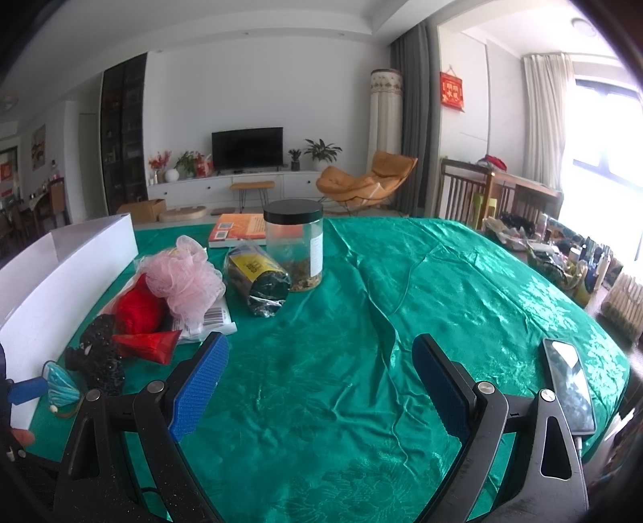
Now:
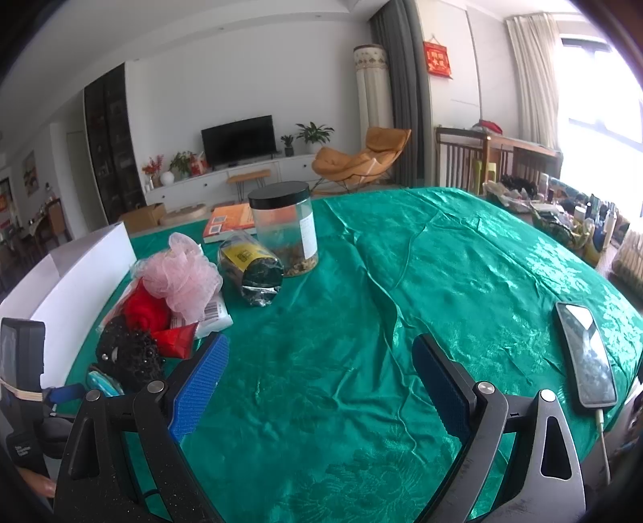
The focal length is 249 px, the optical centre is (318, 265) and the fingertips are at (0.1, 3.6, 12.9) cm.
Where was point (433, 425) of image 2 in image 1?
[424, 441]
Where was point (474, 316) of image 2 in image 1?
[466, 345]
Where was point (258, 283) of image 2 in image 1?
[265, 294]
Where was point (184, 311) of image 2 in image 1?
[184, 314]
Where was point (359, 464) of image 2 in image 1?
[354, 473]
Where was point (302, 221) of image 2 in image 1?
[313, 240]
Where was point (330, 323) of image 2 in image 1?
[330, 340]
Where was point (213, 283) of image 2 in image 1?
[216, 290]
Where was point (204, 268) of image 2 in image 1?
[209, 273]
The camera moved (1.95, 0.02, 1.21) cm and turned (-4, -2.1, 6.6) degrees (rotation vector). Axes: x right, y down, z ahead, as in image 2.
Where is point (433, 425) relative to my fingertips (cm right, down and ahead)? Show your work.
Same point in image 1: (424, 441)
Lens distortion: too large to triangulate
Depth by eye ≈ 14.5 cm
Right of the camera ≈ 8.8 cm
Down from the camera ≈ 12.1 cm
From the fingertips = (right, down, depth) - fingertips = (8.8, 12.1, 14.5) - (0.1, 3.6, 12.9) = (8.7, 8.5, 1.6) cm
Would the fingertips close on that exact spot? no
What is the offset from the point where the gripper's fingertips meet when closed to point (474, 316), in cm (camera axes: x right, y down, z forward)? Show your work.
Same point in image 1: (466, 345)
Lens distortion: too large to triangulate
Depth by eye ≈ 23.6 cm
Right of the camera ≈ 17.7 cm
Down from the camera ≈ 5.7 cm
From the fingertips = (right, down, depth) - fingertips = (17.7, 5.7, 23.6) - (0.1, 3.6, 12.9) = (17.6, 2.1, 10.7) cm
Would the fingertips close on that exact spot? no
